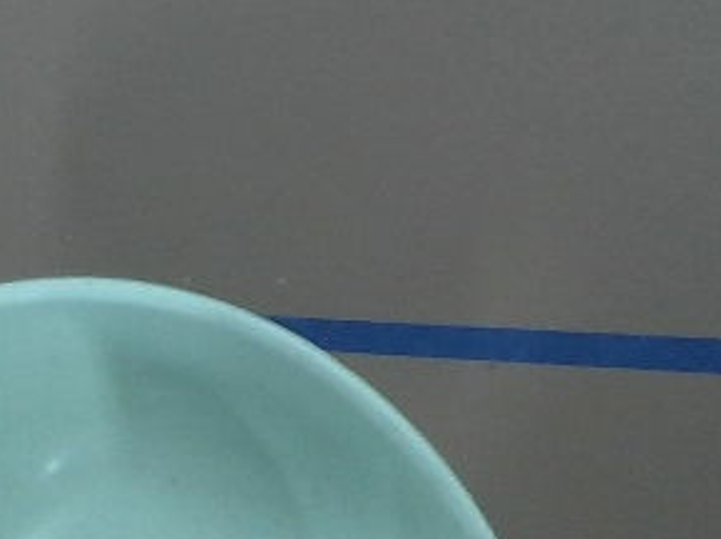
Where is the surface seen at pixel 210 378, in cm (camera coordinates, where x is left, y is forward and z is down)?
(2.4, 19.0, 1.7)

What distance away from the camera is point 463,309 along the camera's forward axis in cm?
34.7

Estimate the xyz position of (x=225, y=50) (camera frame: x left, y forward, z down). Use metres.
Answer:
(0.045, 0.378, -0.072)

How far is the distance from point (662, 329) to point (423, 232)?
0.253 feet

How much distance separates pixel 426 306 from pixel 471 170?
4.4 cm

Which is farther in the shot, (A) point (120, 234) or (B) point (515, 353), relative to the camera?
(A) point (120, 234)

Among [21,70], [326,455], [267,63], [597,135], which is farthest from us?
[21,70]

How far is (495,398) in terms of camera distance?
343 mm

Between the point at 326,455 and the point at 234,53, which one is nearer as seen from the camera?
the point at 326,455

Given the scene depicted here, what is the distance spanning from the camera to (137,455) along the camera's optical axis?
199 mm

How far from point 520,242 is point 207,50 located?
123mm

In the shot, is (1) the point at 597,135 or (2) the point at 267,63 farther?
(2) the point at 267,63

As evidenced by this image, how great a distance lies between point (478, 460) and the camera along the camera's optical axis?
344mm

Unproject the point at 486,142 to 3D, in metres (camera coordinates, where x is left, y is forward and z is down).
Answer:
(-0.038, 0.348, -0.039)

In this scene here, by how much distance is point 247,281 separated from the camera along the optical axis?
371mm

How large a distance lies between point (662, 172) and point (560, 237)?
3.6 centimetres

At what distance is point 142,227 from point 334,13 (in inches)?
3.71

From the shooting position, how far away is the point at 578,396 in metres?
0.34

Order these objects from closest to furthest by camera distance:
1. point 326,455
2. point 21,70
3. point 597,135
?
point 326,455
point 597,135
point 21,70

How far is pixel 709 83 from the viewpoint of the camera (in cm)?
32.8

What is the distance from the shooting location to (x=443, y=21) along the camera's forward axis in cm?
35.5

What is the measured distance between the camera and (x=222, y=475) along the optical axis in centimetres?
19.7

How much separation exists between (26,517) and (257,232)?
0.581ft
